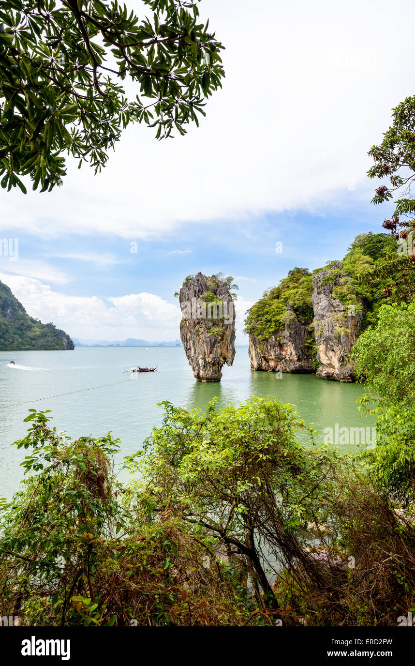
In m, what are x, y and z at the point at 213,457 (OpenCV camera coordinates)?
(0.07, 1.41, 2.92)

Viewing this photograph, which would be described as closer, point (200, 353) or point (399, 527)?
point (399, 527)

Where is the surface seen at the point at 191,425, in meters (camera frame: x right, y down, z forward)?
(-0.27, 1.54, 4.29)

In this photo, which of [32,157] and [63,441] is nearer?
[32,157]

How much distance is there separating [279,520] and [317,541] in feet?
9.57

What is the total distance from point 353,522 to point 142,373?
3932 centimetres

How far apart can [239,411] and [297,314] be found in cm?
3226

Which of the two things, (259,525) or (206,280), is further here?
(206,280)

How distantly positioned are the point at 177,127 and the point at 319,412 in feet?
54.9

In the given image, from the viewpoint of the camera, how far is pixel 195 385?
2778 cm

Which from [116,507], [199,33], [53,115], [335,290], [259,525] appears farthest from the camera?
[335,290]

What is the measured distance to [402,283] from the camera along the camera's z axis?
509 cm

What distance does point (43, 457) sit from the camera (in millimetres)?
1982

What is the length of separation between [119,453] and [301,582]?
26.4 feet

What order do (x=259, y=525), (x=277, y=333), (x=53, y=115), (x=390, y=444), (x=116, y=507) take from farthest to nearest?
(x=277, y=333), (x=390, y=444), (x=259, y=525), (x=116, y=507), (x=53, y=115)

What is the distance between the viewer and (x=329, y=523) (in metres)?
4.10

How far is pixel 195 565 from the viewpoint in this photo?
2260 millimetres

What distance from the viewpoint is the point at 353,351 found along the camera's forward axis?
30.9 feet

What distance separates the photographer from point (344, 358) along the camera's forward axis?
25.7m

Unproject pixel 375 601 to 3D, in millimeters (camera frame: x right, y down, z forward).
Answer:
(1824, 2915, 2787)

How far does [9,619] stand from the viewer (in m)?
1.57

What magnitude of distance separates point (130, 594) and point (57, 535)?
0.63 m

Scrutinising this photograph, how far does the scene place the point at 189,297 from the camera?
27033 mm
